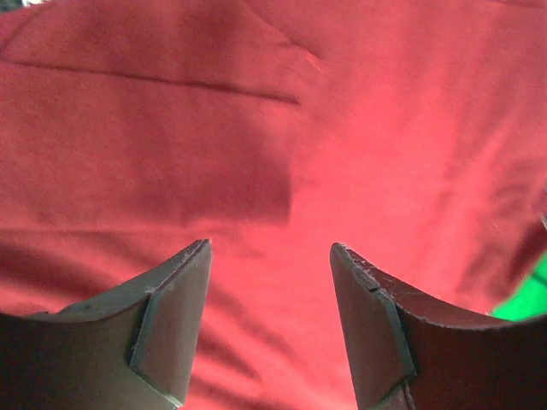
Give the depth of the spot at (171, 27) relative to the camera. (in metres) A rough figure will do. Its depth is about 0.15 metres.
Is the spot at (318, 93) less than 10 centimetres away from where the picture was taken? no
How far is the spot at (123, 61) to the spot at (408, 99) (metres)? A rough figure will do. Straight line: 0.16 metres.
